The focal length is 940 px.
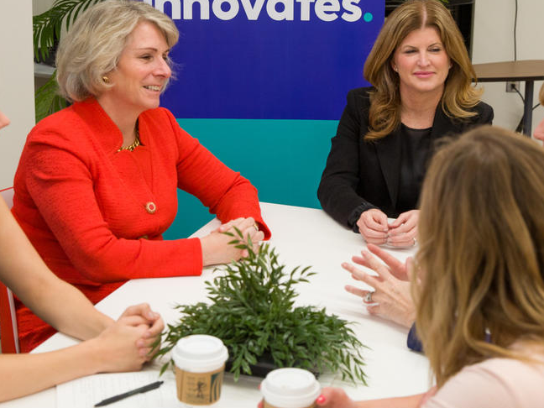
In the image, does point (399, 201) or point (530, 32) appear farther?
point (530, 32)

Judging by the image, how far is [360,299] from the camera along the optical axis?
2112 millimetres

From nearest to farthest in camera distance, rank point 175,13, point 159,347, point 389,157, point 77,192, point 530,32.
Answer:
point 159,347
point 77,192
point 389,157
point 175,13
point 530,32

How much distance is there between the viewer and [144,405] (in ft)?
5.21

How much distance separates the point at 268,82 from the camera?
3.63 meters

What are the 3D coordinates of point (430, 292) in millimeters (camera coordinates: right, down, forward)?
(207, 116, 1224)

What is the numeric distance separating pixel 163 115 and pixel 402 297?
1034 mm

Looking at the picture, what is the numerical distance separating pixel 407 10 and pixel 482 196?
6.40 ft

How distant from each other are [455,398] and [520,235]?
21cm

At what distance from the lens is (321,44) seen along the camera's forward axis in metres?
3.59

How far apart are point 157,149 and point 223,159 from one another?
110 cm

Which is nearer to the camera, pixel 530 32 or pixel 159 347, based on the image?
pixel 159 347

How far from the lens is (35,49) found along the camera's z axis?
4648mm

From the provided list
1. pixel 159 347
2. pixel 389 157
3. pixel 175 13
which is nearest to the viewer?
pixel 159 347

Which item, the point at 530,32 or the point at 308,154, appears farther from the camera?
the point at 530,32

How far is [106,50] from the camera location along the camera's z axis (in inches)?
96.4

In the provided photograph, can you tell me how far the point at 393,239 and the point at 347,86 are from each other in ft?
4.22

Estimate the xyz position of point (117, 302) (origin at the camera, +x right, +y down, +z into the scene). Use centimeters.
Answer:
(-34, 22, 206)

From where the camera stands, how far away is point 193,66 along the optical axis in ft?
11.9

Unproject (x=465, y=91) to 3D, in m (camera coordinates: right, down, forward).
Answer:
(0.62, -0.36, 3.01)

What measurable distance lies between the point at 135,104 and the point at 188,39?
114cm

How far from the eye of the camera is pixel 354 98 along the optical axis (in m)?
3.06

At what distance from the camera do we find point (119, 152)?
2.46m
